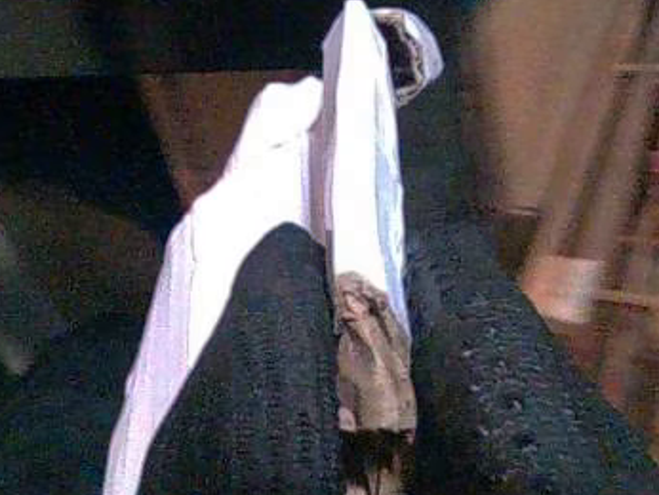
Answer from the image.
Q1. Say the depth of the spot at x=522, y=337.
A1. roughly 2.7 in

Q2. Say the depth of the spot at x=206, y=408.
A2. roughly 2.6 in

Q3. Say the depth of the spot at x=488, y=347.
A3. roughly 2.7 in

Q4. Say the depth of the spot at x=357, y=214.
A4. roughly 3.1 in

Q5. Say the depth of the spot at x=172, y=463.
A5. roughly 2.6 in

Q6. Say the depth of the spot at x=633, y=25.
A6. roughly 27.0 in

